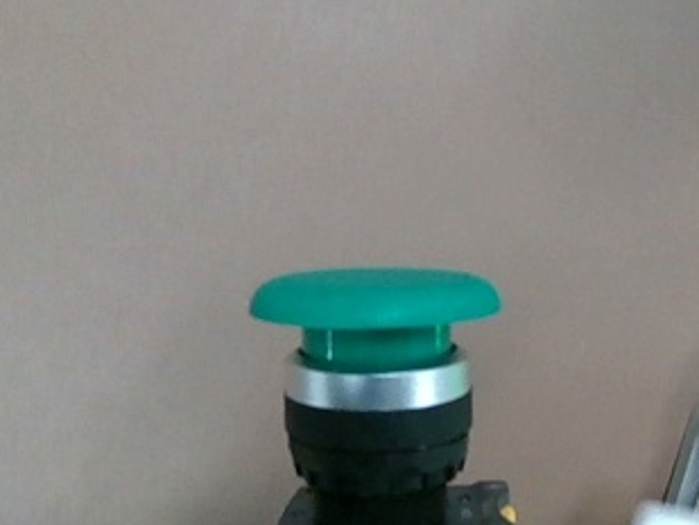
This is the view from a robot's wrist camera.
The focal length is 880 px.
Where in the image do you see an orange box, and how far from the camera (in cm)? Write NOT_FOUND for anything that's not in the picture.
NOT_FOUND
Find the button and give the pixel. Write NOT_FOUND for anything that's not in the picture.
(x=374, y=383)
